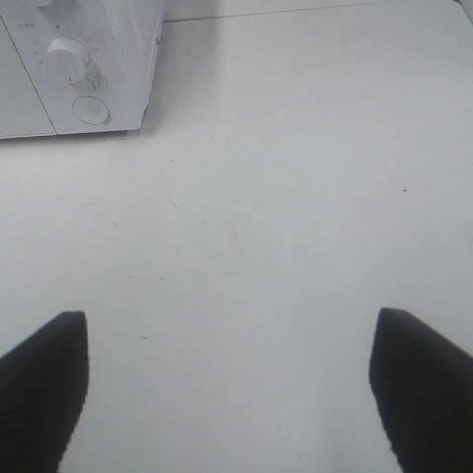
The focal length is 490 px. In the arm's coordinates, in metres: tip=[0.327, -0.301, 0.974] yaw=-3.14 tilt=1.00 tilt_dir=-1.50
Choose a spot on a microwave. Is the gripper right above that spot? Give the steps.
Microwave: at (7, 68)
Going straight down, the gripper lands: below the image
Offset right in the image ~ -0.220 m
Offset up in the image ~ 0.344 m
Image right, in the arm's axes = (cos(yaw), sin(yaw)) = (cos(-3.14), sin(-3.14)) = (-1.000, -0.002)
Image up, in the arm's axes = (-sin(yaw), cos(yaw)) = (0.002, -1.000)
Move = offset right * image right + offset up * image up = -0.220 * (-1.000, -0.002) + 0.344 * (0.002, -1.000) = (0.221, -0.344) m
Target = tip + move = (0.327, -0.301) + (0.221, -0.344) = (0.548, -0.645) m
Distance to move = sqrt(0.221**2 + (-0.344)**2) = 0.409 m
Lined up (within 0.02 m)? 0.409 >= 0.02, so no
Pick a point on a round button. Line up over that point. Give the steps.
Round button: at (90, 108)
Going straight down, the gripper lands: below the image
Offset right in the image ~ -0.157 m
Offset up in the image ~ 0.340 m
Image right, in the arm's axes = (cos(yaw), sin(yaw)) = (cos(-3.14), sin(-3.14)) = (-1.000, -0.002)
Image up, in the arm's axes = (-sin(yaw), cos(yaw)) = (0.002, -1.000)
Move = offset right * image right + offset up * image up = -0.157 * (-1.000, -0.002) + 0.340 * (0.002, -1.000) = (0.158, -0.340) m
Target = tip + move = (0.327, -0.301) + (0.158, -0.340) = (0.485, -0.641) m
Distance to move = sqrt(0.158**2 + (-0.340)**2) = 0.375 m
Lined up to begin with (within 0.02 m)? 0.375 >= 0.02, so no
